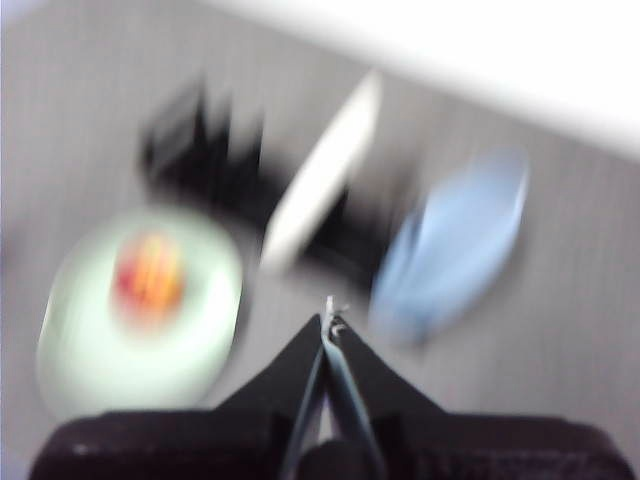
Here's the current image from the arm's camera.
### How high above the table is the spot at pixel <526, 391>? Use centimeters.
0.0 centimeters

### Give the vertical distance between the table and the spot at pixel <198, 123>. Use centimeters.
6.2 centimeters

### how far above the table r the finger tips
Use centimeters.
35.6 centimeters

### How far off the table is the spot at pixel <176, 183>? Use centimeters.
3.6 centimeters

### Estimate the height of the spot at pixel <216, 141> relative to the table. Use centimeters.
3.9 centimeters

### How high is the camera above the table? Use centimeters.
48.1 centimeters

